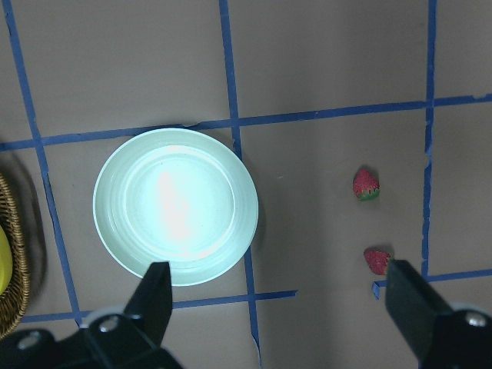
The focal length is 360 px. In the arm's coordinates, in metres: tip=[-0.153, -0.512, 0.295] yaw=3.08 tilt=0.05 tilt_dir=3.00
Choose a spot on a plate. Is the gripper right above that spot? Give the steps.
Plate: pixel (174, 200)
Where the gripper would land: (254, 164)
Gap right in the picture ≈ -0.101 m
Gap up in the picture ≈ -0.042 m
Picture right, in the arm's axes = (cos(yaw), sin(yaw)) = (cos(3.08), sin(3.08)) = (-0.998, 0.062)
Picture up, in the arm's axes = (-sin(yaw), cos(yaw)) = (-0.062, -0.998)
Move = gap right × picture right + gap up × picture up = -0.101 × (-0.998, 0.062) + (-0.042) × (-0.062, -0.998) = (0.103, 0.036) m
Goal = tip + move = (-0.153, -0.512) + (0.103, 0.036) = (-0.050, -0.476) m
Distance to move = √(0.103² + 0.036²) = 0.109 m
Lined up (within 0.02 m)? 0.109 ≥ 0.02, so no
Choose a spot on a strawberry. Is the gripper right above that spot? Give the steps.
Strawberry: pixel (366, 184)
Where the gripper would land: (254, 164)
Gap right in the picture ≈ 0.136 m
Gap up in the picture ≈ -0.025 m
Picture right, in the arm's axes = (cos(yaw), sin(yaw)) = (cos(3.08), sin(3.08)) = (-0.998, 0.062)
Picture up, in the arm's axes = (-sin(yaw), cos(yaw)) = (-0.062, -0.998)
Move = gap right × picture right + gap up × picture up = 0.136 × (-0.998, 0.062) + (-0.025) × (-0.062, -0.998) = (-0.134, 0.033) m
Goal = tip + move = (-0.153, -0.512) + (-0.134, 0.033) = (-0.287, -0.479) m
Distance to move = √((-0.134)² + 0.033²) = 0.138 m
Lined up (within 0.02 m)? 0.138 ≥ 0.02, so no
